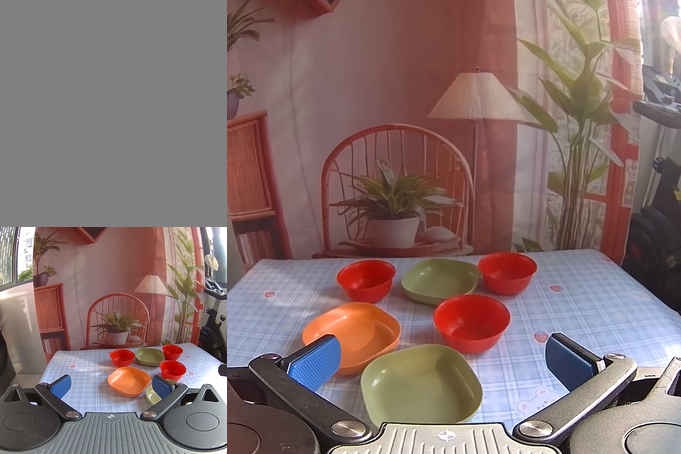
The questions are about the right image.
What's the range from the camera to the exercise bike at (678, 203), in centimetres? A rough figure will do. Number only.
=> 79
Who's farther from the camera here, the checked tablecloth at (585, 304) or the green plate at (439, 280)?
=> green plate
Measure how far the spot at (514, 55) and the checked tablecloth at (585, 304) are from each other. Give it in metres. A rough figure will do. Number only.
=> 0.61
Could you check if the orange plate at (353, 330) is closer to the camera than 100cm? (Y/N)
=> Y
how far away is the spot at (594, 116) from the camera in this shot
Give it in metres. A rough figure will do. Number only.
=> 0.78
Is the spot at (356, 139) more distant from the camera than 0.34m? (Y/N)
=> Y
